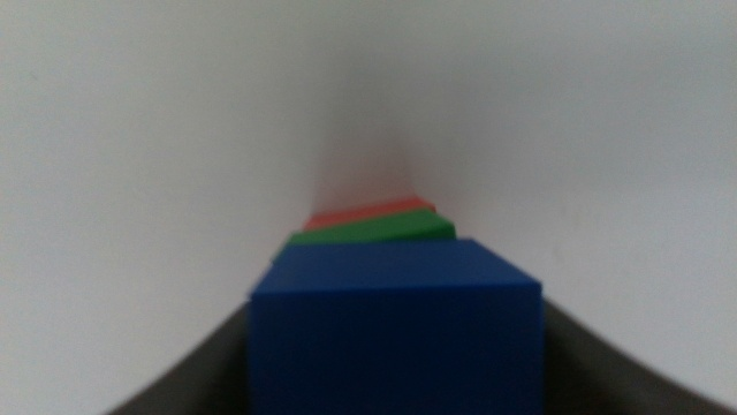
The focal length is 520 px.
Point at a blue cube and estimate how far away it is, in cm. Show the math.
Pixel: (395, 324)
Edge pixels: (249, 327), (542, 327)
Apparent size = 542 - 249 = 293 px
Real size ≈ 5.4 cm
Depth = focal length · real size / apparent size = 520 · 5.4 / 293 = 9.6 cm
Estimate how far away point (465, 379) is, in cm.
9.5
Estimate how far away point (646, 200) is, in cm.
24.1
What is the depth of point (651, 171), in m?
0.240
